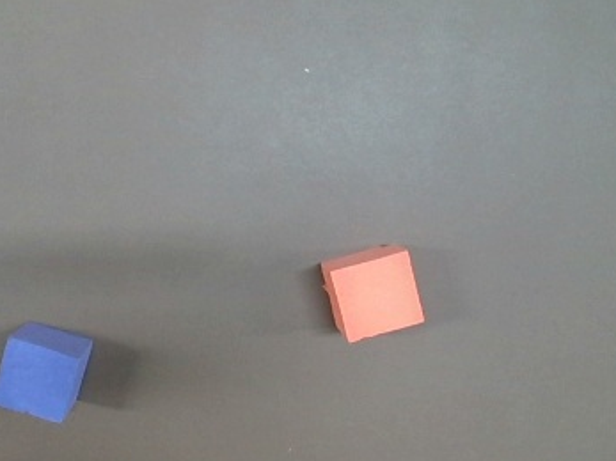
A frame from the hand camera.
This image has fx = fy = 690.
Q1. distance pixel x=606, y=194 and the loose purple block @ x=41, y=371
I need it in m. A rough figure will do.
A1. 0.49 meters

Q2. distance pixel x=238, y=328 and pixel x=167, y=116
I need it in m. A rough figure will do.
A2. 0.19 meters

Q3. distance pixel x=579, y=339 and pixel x=4, y=167
I need it in m. A rough figure will do.
A3. 0.51 meters

